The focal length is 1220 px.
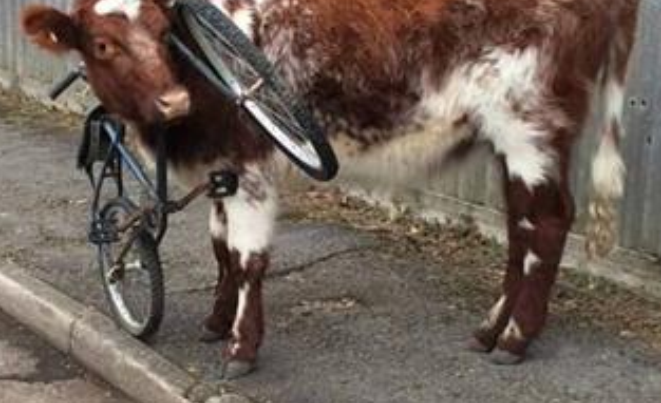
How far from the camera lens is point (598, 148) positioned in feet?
16.7

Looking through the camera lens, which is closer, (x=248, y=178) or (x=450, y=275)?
(x=248, y=178)

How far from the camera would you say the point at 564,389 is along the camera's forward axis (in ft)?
15.7

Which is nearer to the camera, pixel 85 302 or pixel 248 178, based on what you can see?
pixel 248 178

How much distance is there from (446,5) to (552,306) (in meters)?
1.66

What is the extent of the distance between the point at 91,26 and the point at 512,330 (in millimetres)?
2049

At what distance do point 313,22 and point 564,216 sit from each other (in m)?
1.24

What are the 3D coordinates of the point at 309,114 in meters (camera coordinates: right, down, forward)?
(-0.08, -0.32, 4.51)

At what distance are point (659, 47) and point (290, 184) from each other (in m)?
1.77

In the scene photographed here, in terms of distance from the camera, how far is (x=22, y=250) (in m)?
6.40

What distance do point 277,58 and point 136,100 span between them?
1.90 ft

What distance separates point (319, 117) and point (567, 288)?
5.91ft

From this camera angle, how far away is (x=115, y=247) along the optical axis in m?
5.43

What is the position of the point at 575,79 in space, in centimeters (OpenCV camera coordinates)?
(92, -46, 470)

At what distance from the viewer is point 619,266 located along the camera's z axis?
232 inches

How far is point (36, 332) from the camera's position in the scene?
566cm

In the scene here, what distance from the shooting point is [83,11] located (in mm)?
4400

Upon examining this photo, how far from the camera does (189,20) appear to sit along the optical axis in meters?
4.49

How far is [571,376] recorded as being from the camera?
489 centimetres

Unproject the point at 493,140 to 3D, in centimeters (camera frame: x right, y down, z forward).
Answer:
(63, -24, 481)

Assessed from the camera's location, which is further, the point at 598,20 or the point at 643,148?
the point at 643,148
